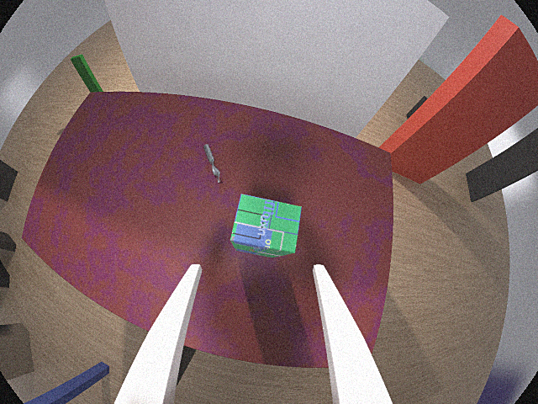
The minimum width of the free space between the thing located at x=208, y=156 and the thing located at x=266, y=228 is 84 millimetres.
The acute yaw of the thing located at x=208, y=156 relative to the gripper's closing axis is 65 degrees.
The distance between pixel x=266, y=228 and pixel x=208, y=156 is 233 millimetres.
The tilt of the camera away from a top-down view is 19 degrees.
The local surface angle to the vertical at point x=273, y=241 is 90 degrees.
